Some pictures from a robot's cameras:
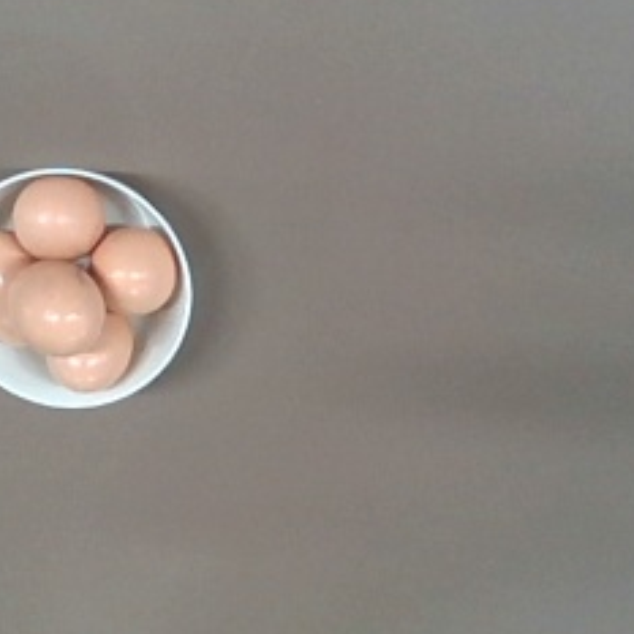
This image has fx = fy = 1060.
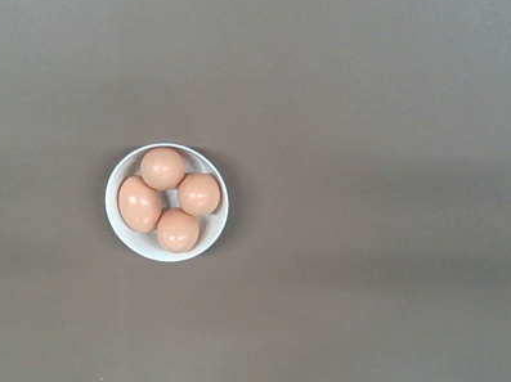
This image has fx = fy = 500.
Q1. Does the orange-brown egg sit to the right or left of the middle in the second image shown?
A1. left

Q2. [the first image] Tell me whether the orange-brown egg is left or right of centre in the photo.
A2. left

